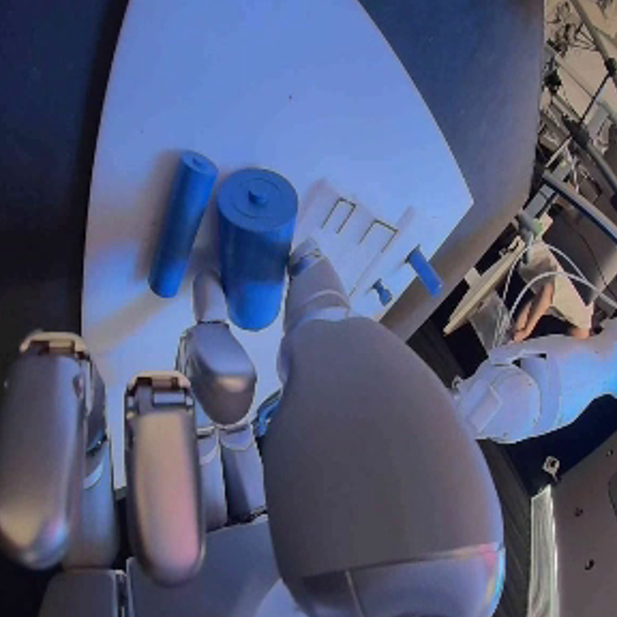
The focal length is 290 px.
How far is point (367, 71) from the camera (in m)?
0.105
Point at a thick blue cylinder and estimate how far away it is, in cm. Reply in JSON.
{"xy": [253, 245], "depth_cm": 11.1}
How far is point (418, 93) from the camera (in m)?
0.129
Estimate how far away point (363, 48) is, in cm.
9.5
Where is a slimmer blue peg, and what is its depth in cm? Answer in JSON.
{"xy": [185, 223], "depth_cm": 9.9}
